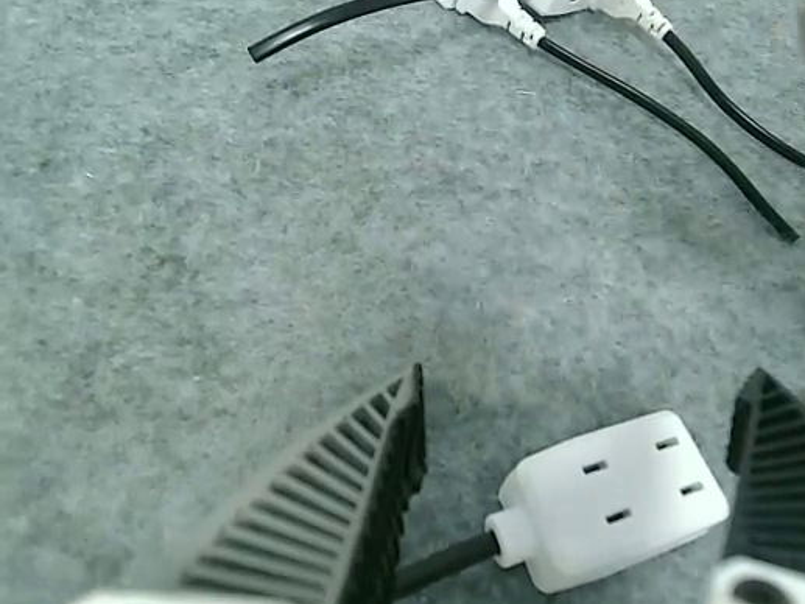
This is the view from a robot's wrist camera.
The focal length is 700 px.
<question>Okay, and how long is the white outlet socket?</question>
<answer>0.059 m</answer>
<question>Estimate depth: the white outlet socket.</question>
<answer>0.164 m</answer>
